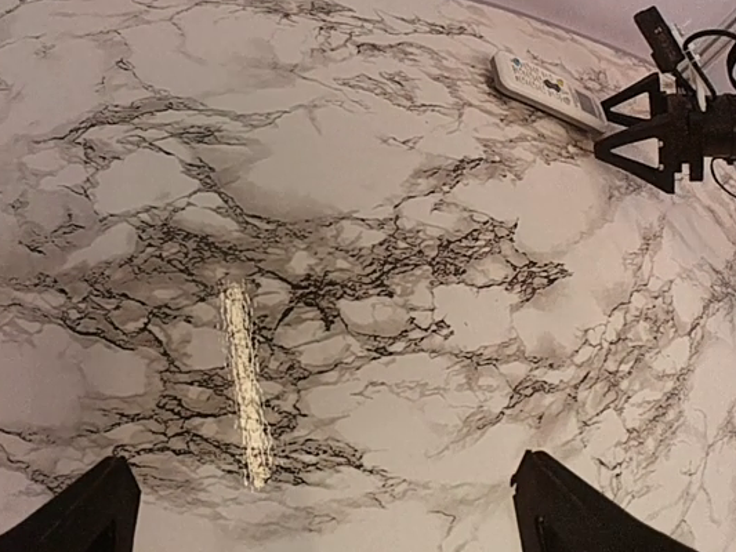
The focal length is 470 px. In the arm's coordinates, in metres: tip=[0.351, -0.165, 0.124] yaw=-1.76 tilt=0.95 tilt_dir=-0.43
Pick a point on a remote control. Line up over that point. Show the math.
Remote control: pixel (522, 80)
Where the gripper would land: (248, 481)
Gap right in the image ≈ 0.210 m
Gap up in the image ≈ 0.296 m
Image right, in the arm's axes = (cos(yaw), sin(yaw)) = (cos(-1.76), sin(-1.76)) = (-0.188, -0.982)
Image up, in the arm's axes = (-sin(yaw), cos(yaw)) = (0.982, -0.188)
Move = gap right · image right + gap up · image up = 0.210 · (-0.188, -0.982) + 0.296 · (0.982, -0.188) = (0.251, -0.262) m
Target = tip + move = (0.351, -0.165) + (0.251, -0.262) = (0.602, -0.427) m
Distance to move = √(0.251² + (-0.262)²) = 0.363 m
Lined up to begin with (within 0.02 m)? 0.363 ≥ 0.02, so no
